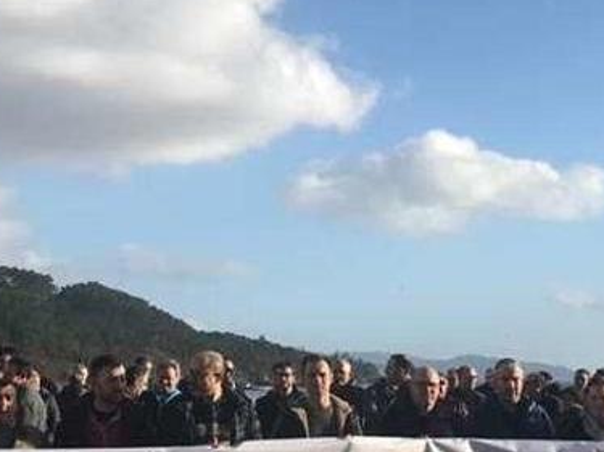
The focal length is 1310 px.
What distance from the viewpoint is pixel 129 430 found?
335 inches

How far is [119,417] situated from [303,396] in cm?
152

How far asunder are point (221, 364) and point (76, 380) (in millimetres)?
7805

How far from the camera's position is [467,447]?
8701 millimetres

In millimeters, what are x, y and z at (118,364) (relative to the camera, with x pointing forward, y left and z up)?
(8588, 1207, -911)

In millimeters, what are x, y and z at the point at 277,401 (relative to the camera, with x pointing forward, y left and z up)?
(10391, 193, -1398)

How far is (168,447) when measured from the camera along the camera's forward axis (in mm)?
8276

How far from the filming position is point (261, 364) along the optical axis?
253 ft

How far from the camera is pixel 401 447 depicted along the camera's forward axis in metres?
8.58

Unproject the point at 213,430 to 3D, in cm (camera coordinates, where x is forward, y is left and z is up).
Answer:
(857, 58, -134)

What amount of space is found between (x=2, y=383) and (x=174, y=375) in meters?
1.93

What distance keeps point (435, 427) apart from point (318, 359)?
965 mm

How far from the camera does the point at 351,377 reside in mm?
13008

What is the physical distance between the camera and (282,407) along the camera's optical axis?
920 centimetres

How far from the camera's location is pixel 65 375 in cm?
1838

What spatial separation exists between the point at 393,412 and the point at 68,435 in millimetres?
2311

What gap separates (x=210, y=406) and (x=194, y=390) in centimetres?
19

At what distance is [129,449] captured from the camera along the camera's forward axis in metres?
8.19
